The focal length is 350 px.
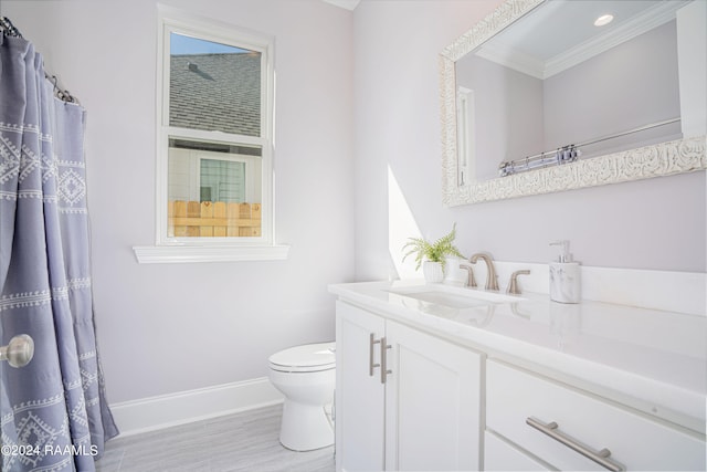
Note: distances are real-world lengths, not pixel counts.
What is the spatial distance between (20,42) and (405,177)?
5.75 feet

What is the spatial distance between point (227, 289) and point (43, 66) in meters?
1.40

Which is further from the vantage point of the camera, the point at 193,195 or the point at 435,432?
the point at 193,195

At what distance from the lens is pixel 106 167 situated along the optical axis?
188 centimetres

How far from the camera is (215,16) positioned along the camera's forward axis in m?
2.15

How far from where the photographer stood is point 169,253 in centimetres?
199

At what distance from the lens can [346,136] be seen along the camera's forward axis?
8.29 feet

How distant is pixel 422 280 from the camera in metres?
1.64

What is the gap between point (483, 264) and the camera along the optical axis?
4.79 ft

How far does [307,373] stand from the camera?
1675mm

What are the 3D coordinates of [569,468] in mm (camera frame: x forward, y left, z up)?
(587, -365, -392)

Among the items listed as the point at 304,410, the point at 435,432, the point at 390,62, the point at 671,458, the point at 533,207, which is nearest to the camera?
the point at 671,458

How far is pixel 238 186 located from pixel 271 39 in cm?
102

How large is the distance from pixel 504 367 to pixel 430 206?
115 centimetres

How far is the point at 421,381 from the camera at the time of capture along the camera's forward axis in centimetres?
95

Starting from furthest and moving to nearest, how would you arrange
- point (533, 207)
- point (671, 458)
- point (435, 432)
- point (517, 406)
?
point (533, 207) > point (435, 432) > point (517, 406) > point (671, 458)

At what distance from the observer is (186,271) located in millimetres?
2057

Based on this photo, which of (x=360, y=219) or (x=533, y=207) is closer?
(x=533, y=207)

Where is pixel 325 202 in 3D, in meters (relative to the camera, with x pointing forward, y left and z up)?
(2.45, 0.20, 0.23)

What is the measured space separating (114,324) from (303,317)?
1.08m

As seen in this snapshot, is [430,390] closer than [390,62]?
Yes

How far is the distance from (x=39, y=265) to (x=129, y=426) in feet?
3.55

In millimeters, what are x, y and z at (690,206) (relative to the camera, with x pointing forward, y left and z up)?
(891, -866, 77)
